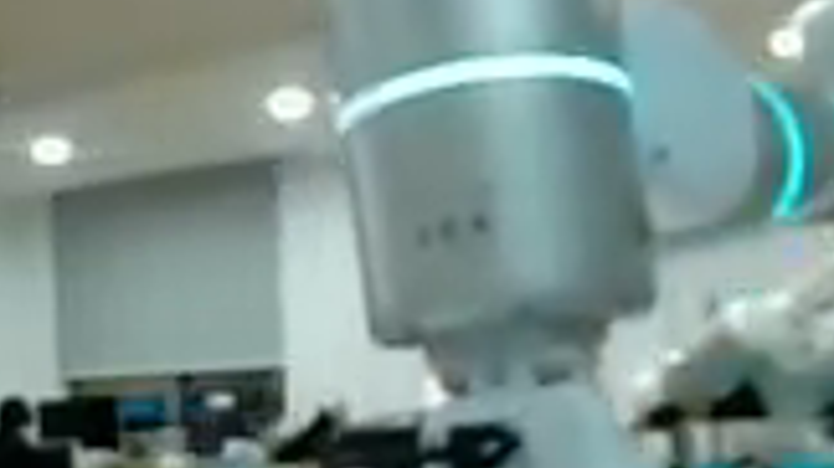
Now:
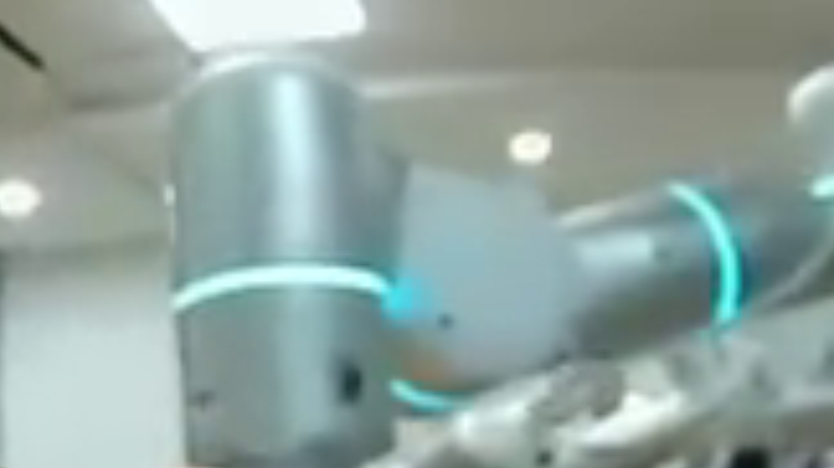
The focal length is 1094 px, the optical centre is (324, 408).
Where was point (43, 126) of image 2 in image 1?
[313, 34]
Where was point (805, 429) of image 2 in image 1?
out of view
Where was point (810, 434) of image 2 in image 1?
out of view
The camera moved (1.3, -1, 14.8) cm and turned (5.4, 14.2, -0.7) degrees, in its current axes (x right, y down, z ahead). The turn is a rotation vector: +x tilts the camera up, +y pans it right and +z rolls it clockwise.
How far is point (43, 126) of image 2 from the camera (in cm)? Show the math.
Match in image 1: (313, 34)
Lens distortion: too large to triangulate
Depth ≈ 418.8 cm
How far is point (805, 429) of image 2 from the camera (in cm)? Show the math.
Match in image 1: out of view, so can't triangulate
Depth ≈ 178.0 cm
